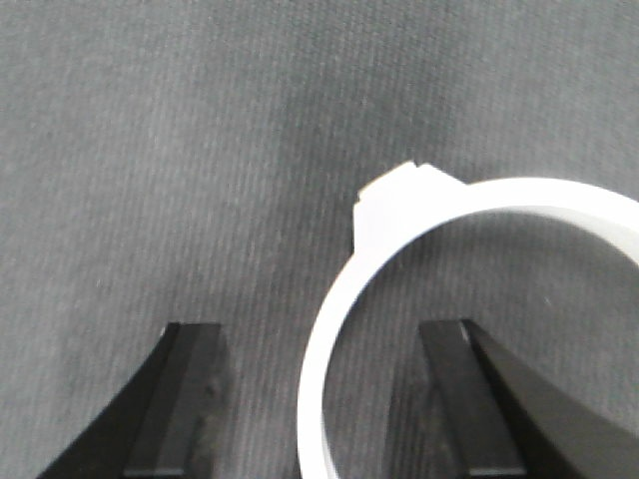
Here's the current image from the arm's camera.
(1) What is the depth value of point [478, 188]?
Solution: 4.7 in
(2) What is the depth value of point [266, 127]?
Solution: 6.1 in
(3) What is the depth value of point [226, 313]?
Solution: 5.8 in
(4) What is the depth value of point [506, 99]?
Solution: 5.8 in
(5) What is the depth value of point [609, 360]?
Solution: 5.5 in
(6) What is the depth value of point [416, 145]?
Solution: 5.9 in
